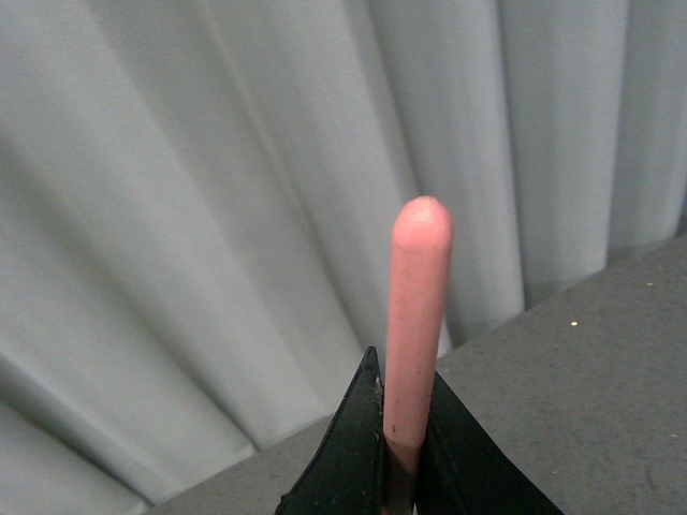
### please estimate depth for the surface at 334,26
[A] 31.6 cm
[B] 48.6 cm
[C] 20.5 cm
[A] 31.6 cm

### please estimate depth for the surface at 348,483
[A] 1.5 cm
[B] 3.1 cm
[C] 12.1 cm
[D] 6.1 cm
[D] 6.1 cm

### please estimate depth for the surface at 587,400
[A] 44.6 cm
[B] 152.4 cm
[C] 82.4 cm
[A] 44.6 cm

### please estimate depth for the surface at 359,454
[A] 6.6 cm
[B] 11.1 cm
[A] 6.6 cm

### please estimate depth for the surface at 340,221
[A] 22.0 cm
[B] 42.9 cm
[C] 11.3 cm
[B] 42.9 cm

